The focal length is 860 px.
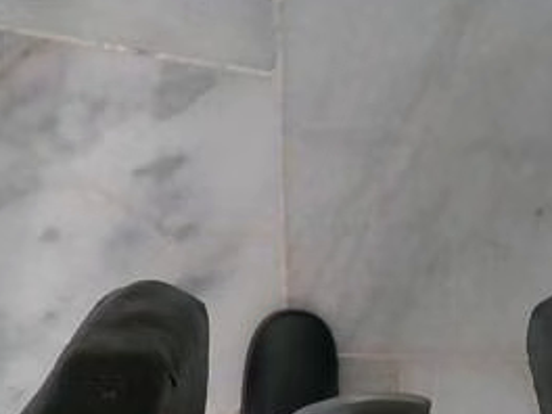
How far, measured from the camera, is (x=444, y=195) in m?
0.65

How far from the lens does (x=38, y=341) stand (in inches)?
25.26

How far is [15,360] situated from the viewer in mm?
641

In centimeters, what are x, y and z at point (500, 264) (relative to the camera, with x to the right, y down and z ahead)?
(17.3, 4.4, 64.8)

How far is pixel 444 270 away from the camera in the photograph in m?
0.65

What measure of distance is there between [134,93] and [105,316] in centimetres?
57.7

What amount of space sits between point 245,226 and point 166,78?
0.411ft

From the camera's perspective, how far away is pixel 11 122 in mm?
648

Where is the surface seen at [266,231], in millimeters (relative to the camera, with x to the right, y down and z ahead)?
(-6, 18, 644)

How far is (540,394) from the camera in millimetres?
98

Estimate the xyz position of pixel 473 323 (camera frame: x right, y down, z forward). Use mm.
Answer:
(152, 89, 645)

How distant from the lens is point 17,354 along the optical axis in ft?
2.10

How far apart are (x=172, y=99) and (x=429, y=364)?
27.9 cm

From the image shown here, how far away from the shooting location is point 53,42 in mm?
651

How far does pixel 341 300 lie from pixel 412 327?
0.06 m

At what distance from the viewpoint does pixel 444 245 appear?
0.65m

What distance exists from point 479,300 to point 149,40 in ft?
1.04

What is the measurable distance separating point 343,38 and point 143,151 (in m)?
0.17
